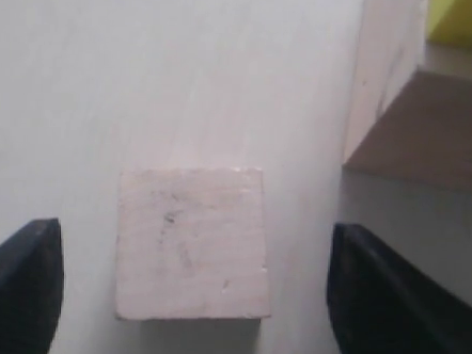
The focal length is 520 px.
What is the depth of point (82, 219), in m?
0.18
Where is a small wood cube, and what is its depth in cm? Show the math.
Pixel: (191, 247)
Endpoints: (191, 170), (193, 318)
Span in pixels = sqrt((193 - 191)**2 + (318 - 170)**2) = 148 px
Physical span ~ 3.9 cm
Depth = focal length * physical span / span in pixels = 520 * 3.9 / 148 = 13.7 cm
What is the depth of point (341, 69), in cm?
19.7
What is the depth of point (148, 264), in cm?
13.9
